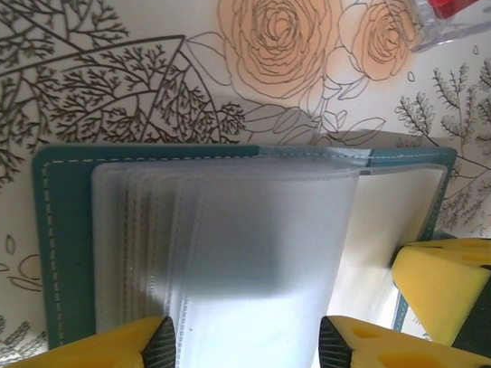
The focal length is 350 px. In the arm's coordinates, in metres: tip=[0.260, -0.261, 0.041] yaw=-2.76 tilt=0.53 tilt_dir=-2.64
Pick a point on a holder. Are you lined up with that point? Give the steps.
Holder: at (61, 248)
Going straight down, the gripper lands at: (229, 310)
Gap right in the picture ≈ -0.038 m
Gap up in the picture ≈ 0.025 m
Picture right, in the arm's axes = (cos(yaw), sin(yaw)) = (cos(-2.76), sin(-2.76)) = (-0.928, -0.372)
Picture up, in the arm's axes = (-sin(yaw), cos(yaw)) = (0.372, -0.928)
Move = gap right × picture right + gap up × picture up = -0.038 × (-0.928, -0.372) + 0.025 × (0.372, -0.928) = (0.045, -0.009) m
Goal = tip + move = (0.260, -0.261) + (0.045, -0.009) = (0.305, -0.270) m
Length of the move = √(0.045² + (-0.009)²) = 0.046 m
Lined up (within 0.02 m)? 0.046 ≥ 0.02, so no
